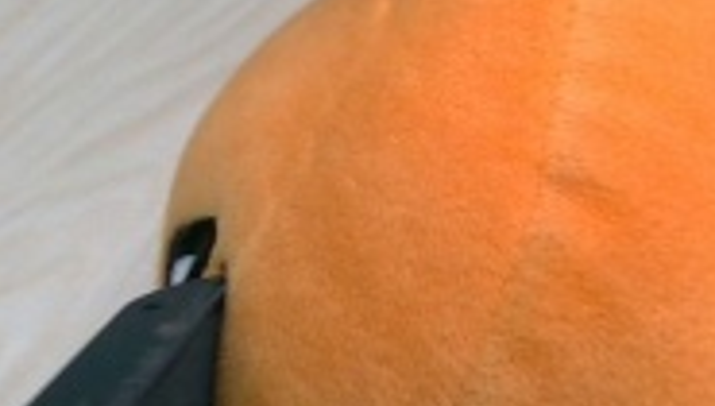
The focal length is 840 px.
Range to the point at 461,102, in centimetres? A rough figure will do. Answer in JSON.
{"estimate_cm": 8}
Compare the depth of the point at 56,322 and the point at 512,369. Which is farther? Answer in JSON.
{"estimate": "point at 56,322"}
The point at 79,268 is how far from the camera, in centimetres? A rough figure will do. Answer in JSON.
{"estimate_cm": 21}
